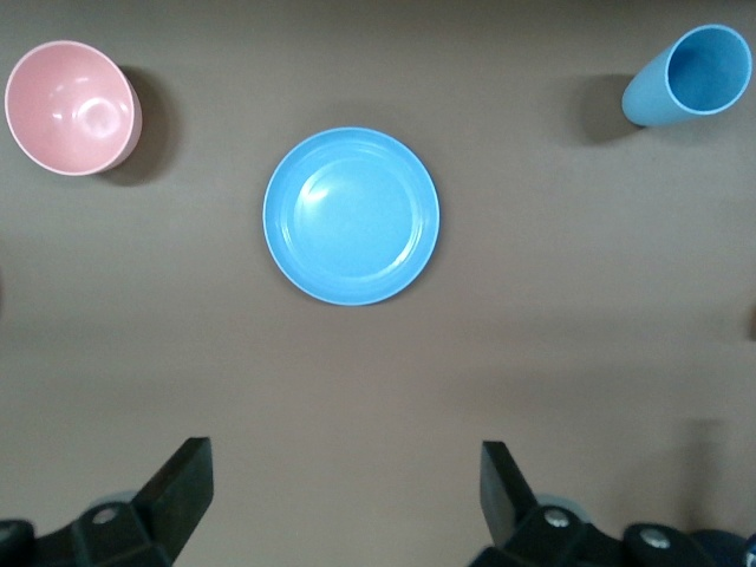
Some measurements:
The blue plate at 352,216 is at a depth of 20.9 in.
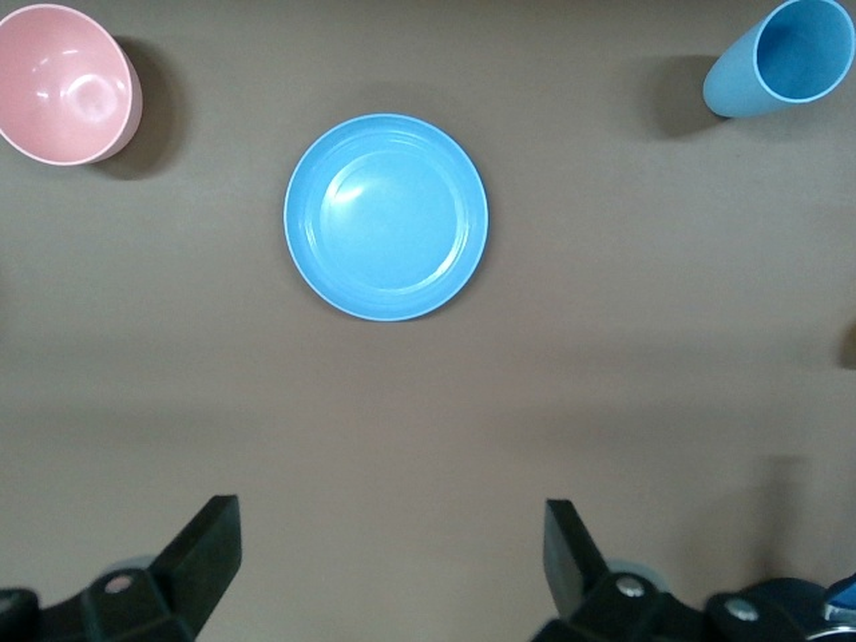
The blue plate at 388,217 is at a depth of 20.5 in.
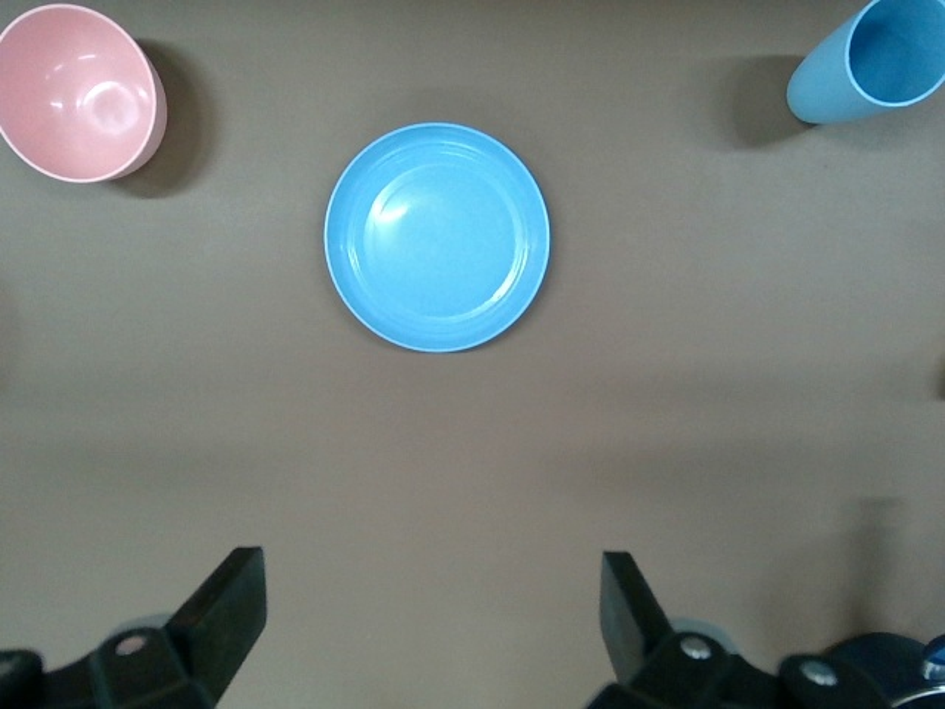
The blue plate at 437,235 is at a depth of 20.5 in.
